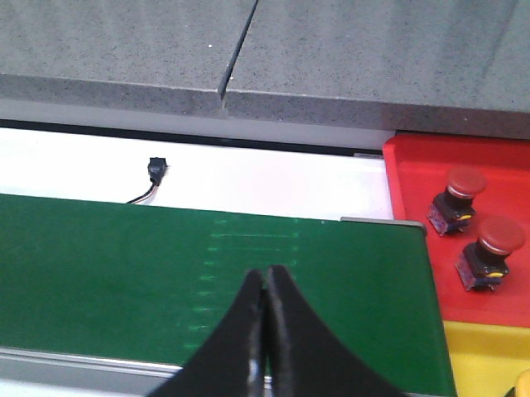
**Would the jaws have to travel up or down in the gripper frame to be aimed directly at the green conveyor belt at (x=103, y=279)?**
down

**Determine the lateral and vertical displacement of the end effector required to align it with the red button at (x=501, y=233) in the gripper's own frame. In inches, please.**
right 8 inches / down 4 inches

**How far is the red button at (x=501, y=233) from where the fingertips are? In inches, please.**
13 inches

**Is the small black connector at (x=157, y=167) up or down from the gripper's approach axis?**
down

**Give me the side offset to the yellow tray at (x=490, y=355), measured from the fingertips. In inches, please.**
right 8 inches

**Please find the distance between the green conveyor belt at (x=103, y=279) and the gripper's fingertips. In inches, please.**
10 inches

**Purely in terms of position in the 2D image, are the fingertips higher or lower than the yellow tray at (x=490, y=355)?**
higher

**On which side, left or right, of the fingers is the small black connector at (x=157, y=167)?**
left

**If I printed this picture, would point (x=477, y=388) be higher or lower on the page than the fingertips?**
lower

